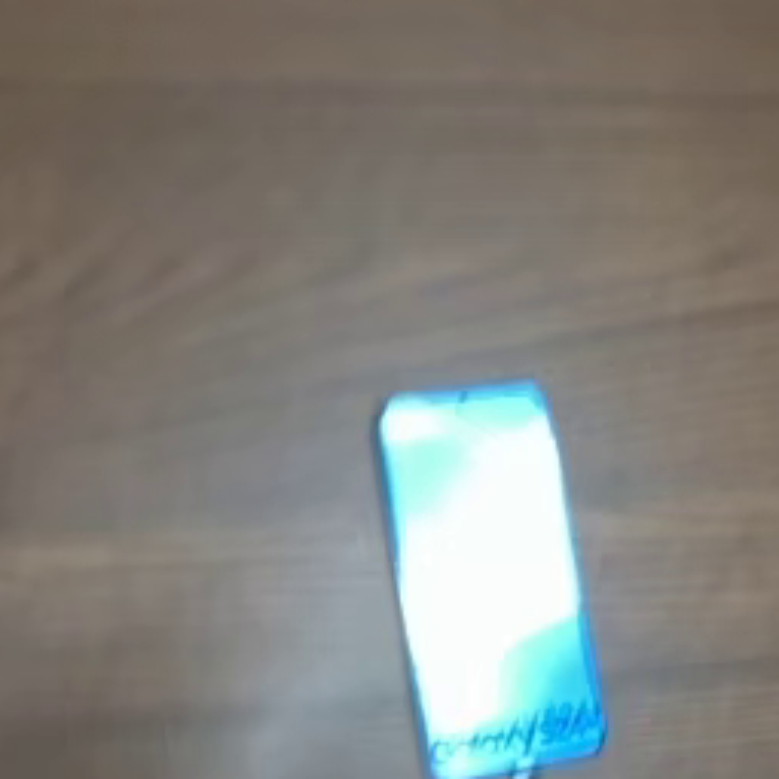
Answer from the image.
Input: The phone at (x=478, y=508) less wide than 6 in?
Output: yes
Input: What is the real-world size of the phone at (x=478, y=508) at its longest, in inches? A rough figure will do.
Output: Roughly 6 in.
